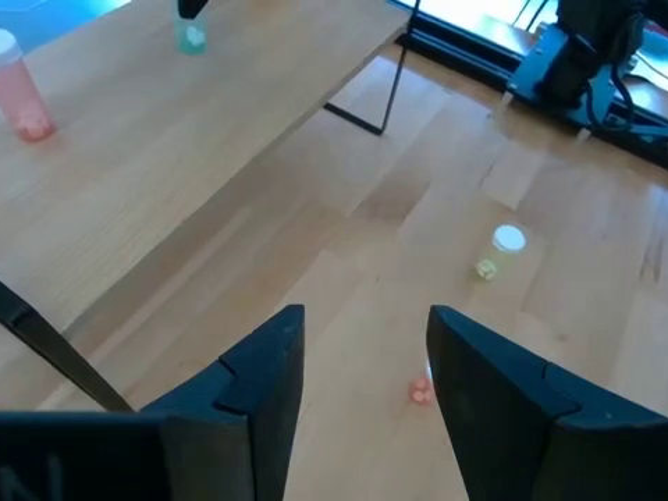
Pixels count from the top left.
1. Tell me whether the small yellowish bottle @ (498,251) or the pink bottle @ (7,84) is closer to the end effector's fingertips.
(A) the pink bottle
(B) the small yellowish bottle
A
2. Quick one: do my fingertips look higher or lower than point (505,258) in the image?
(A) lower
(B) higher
A
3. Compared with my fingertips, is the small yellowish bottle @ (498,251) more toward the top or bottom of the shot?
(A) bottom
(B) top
B
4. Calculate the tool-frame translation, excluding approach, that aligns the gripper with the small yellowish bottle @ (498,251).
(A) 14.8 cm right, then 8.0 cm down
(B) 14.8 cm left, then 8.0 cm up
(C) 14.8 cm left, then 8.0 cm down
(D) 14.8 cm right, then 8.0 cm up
A
